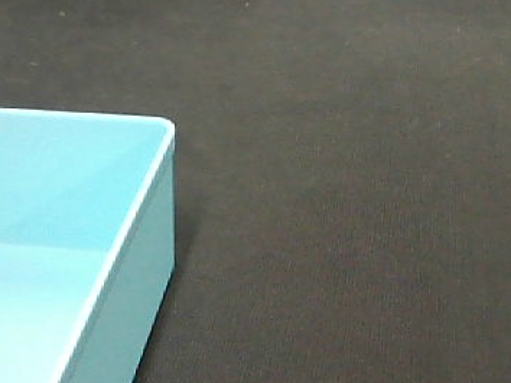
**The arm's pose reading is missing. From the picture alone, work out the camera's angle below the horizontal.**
about 35°

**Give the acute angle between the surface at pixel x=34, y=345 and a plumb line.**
about 89°

